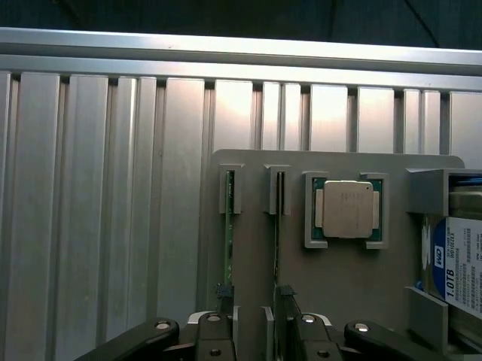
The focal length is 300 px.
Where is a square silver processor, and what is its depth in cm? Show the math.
Location: (347, 212)
Opposite edges: (344, 181), (344, 238)
Size in pixels = 238 − 181 = 57 px
True size ≈ 4.2 cm
Distance from the camera = focal length × true size / size in pixels = 300 × 4.2 / 57 = 22.1 cm
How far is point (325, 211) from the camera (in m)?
0.222
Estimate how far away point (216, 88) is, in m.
0.245
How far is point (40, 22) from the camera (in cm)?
108.4
